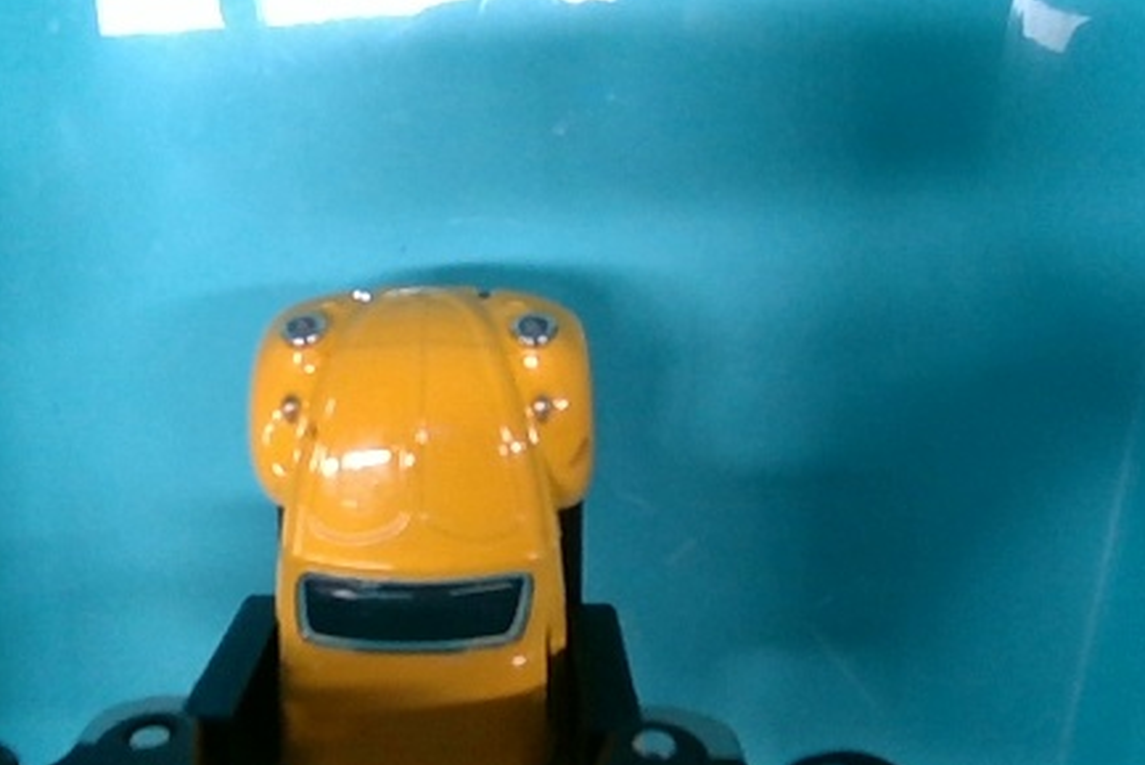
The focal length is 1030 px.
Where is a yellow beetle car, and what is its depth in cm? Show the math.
Pixel: (421, 422)
Edge pixels: (278, 610), (567, 610)
Span in the image = 567 - 278 = 289 px
Physical span ≈ 3.7 cm
Distance from the camera = focal length × physical span / span in the image = 1030 × 3.7 / 289 = 13.2 cm
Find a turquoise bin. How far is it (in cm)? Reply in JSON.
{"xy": [850, 30], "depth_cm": 16.6}
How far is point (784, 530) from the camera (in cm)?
18.7
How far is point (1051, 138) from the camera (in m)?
0.166
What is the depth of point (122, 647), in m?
0.205
